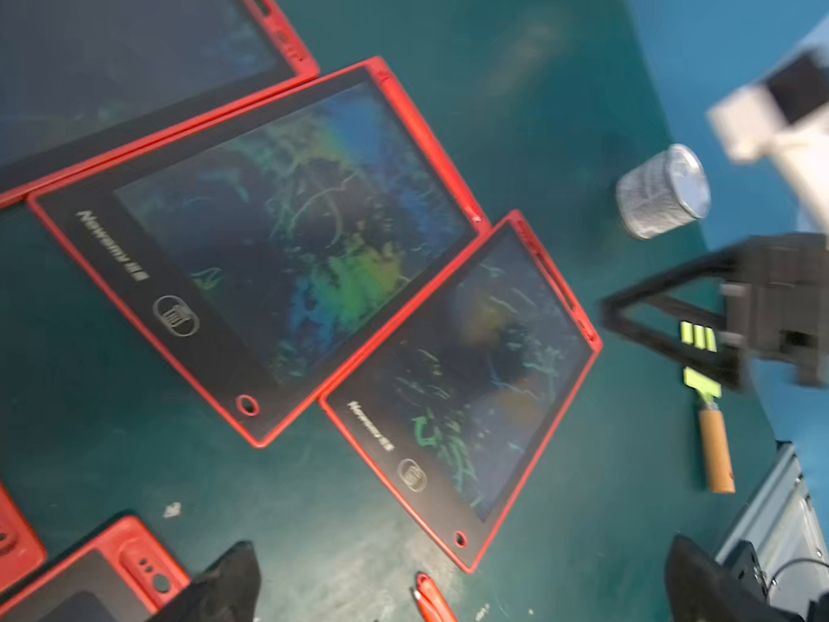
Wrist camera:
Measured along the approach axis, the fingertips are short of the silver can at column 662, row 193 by 33.7 centimetres.
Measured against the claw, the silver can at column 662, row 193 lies right.
